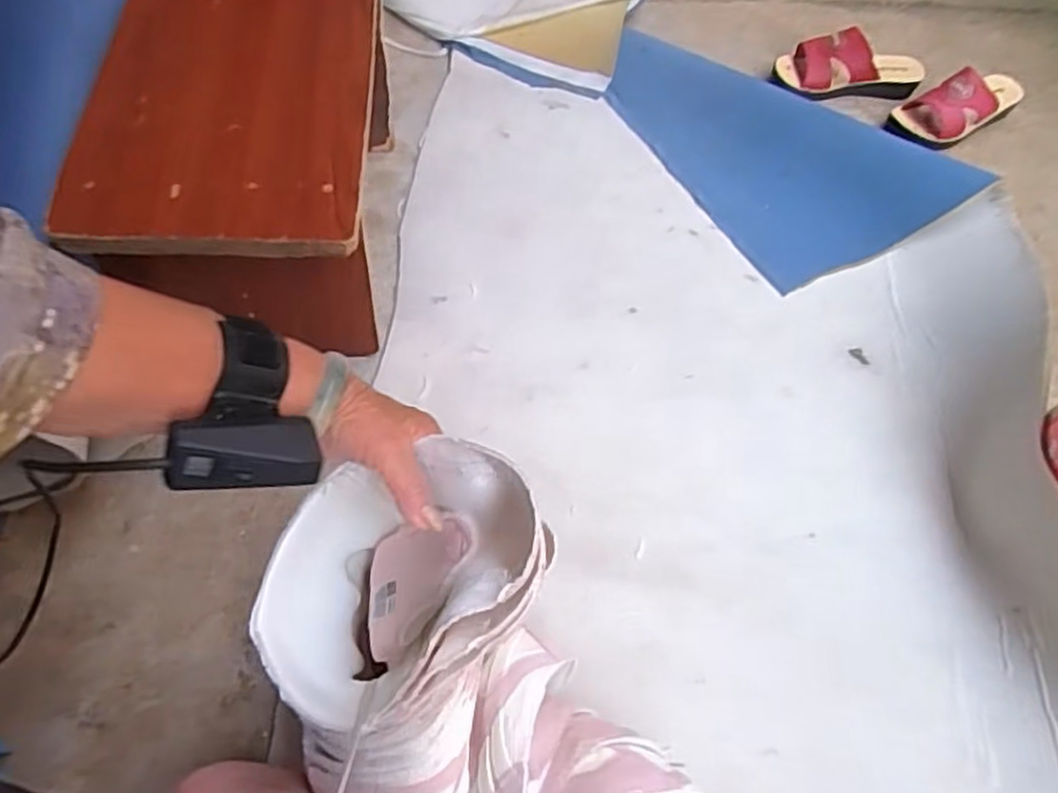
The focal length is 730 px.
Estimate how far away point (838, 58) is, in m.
1.06
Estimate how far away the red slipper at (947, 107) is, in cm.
107.6
